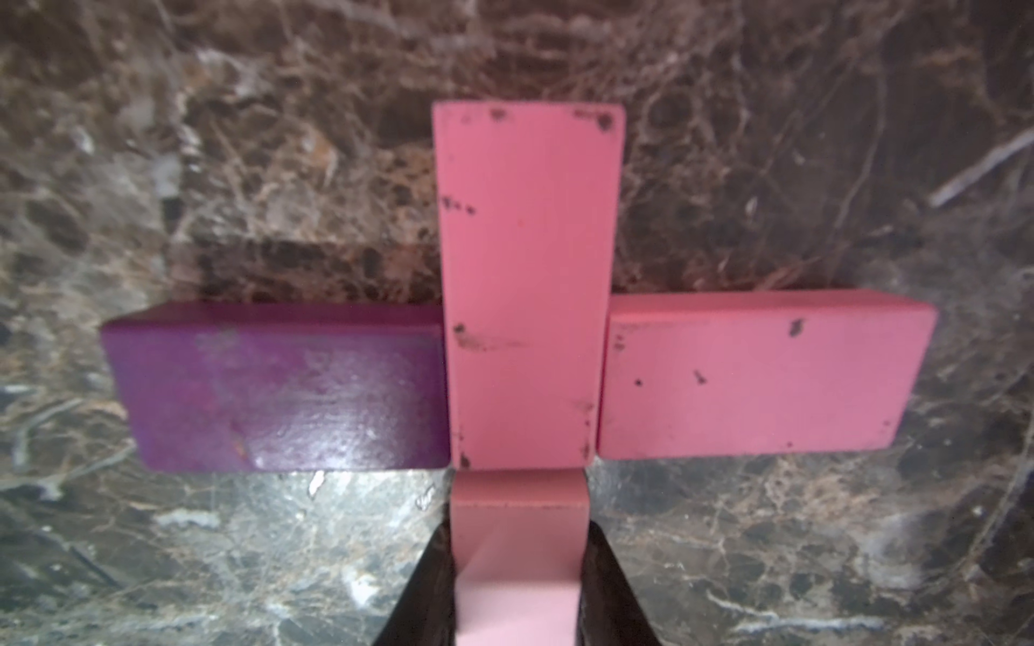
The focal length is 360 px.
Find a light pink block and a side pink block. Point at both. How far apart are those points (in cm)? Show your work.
Light pink block: pixel (529, 160), depth ≈ 5.6 cm
Side pink block: pixel (759, 371), depth ≈ 6.9 cm
Gap in the image plane ≈ 5.4 cm
Depth gap = 6.9 - 5.6 = 1.3 cm
Straight-line distance = sqrt(gap in the image plane^2 + depth gap^2) = sqrt(5.4^2 + 1.3^2) = 5.6 cm
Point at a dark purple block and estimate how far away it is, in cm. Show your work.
Position in the image: (271, 386)
Edges: (117, 387), (445, 384)
Span in pixels = sqrt((445 - 117)^2 + (387 - 384)^2) = 328 px
True span ≈ 5.9 cm
Distance from the camera = focal length * true span / span in pixels = 360 * 5.9 / 328 = 6.5 cm
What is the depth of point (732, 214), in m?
0.074
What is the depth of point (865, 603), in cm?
11.1
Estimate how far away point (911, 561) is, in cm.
10.6
